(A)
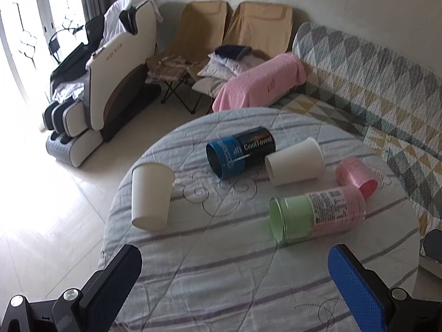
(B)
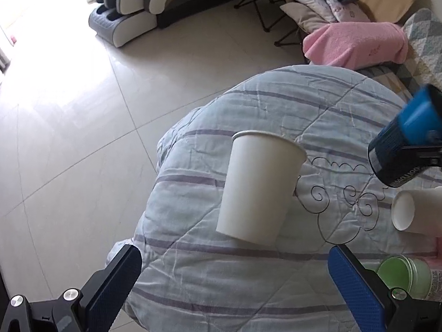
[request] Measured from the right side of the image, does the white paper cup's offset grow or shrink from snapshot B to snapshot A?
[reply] grow
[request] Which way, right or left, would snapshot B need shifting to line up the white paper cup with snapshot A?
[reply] left
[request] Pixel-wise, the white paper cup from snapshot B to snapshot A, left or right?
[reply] left
